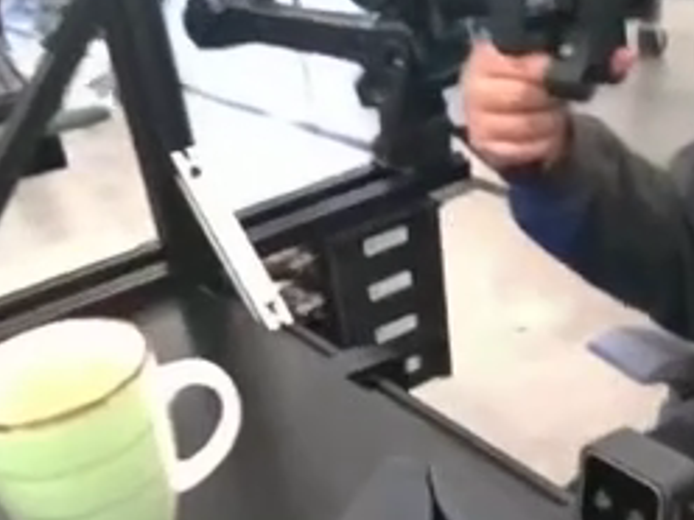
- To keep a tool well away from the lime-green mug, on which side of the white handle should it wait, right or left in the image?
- right
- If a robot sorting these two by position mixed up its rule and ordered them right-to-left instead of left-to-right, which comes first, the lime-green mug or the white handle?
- the white handle
